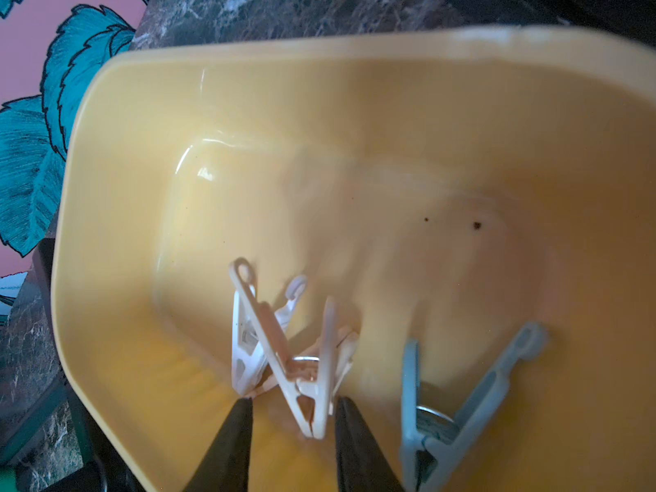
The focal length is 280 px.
* **EE-frame delta to the yellow tray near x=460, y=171:** 6 cm to the right, 7 cm up, 4 cm forward.
